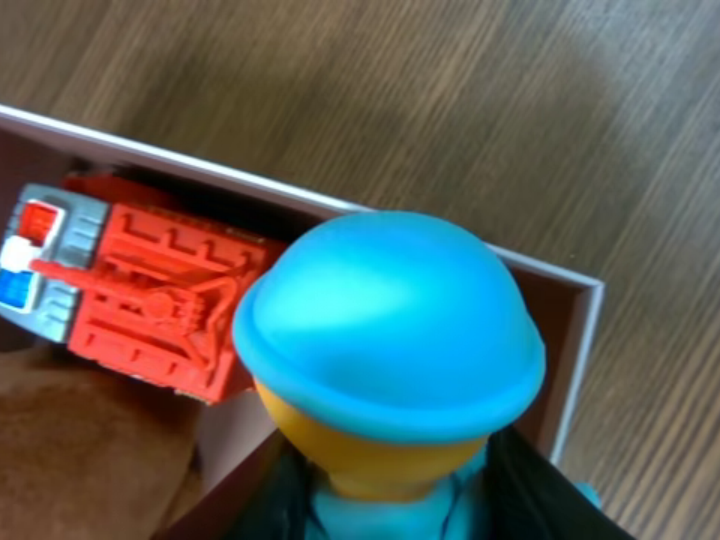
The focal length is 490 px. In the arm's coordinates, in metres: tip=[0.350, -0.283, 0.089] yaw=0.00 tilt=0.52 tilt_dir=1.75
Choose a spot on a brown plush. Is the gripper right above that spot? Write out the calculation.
Brown plush: pixel (59, 441)
Where the gripper would land: (396, 443)
Error right in the image ≈ -0.099 m
Error up in the image ≈ -0.013 m
Image right, in the arm's axes = (cos(yaw), sin(yaw)) = (cos(0.00), sin(0.00)) = (1.000, 0.000)
Image up, in the arm's axes = (-sin(yaw), cos(yaw)) = (0.000, 1.000)
Move = error right × image right + error up × image up = -0.099 × (1.000, 0.000) + (-0.013) × (0.000, 1.000) = (-0.099, -0.013) m
New position = tip + move = (0.350, -0.283) + (-0.099, -0.013) = (0.251, -0.296) m
Length of the move = √((-0.099)² + (-0.013)²) = 0.100 m
Lined up (within 0.02 m)? 0.100 ≥ 0.02, so no
